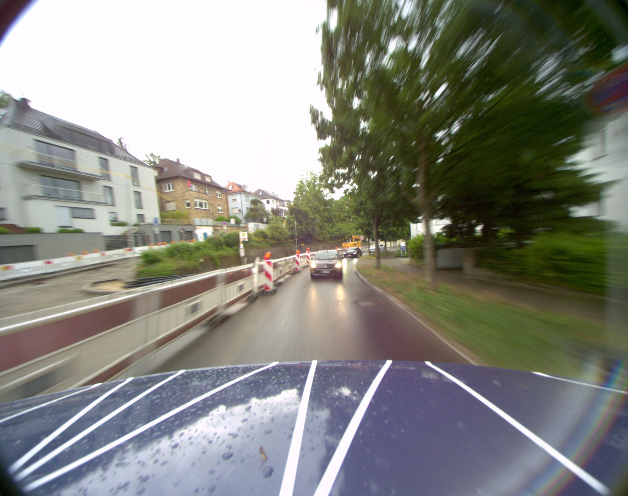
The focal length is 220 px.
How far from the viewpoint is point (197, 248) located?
18104 mm

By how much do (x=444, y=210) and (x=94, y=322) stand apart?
1156cm

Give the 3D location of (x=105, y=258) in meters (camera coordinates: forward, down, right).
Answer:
(19.90, 0.70, -18.94)

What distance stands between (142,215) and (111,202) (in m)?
3.51

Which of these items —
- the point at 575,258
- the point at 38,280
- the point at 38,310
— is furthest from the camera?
the point at 38,280

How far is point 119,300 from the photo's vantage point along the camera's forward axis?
10.4 m

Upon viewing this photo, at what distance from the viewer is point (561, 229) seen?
270 inches

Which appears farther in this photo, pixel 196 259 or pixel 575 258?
pixel 196 259

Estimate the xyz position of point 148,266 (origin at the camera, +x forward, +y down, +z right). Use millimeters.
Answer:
(13763, 985, -10411)

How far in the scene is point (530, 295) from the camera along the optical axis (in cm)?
657

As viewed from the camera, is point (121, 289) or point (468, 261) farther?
point (121, 289)

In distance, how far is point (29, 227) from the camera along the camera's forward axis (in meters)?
19.2

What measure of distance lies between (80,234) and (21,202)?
16.6ft

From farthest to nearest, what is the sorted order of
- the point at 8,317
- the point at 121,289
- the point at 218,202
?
the point at 218,202, the point at 121,289, the point at 8,317

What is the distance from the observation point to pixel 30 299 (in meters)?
10.8

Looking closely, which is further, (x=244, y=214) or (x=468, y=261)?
(x=244, y=214)

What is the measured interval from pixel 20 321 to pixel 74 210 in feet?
66.1

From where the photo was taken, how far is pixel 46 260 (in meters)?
17.3

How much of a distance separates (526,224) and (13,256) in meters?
30.5

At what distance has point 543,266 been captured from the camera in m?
6.49

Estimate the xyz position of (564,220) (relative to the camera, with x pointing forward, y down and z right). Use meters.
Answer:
(7.23, -0.96, 8.15)

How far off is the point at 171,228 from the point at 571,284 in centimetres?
3404

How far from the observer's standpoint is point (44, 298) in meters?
11.0
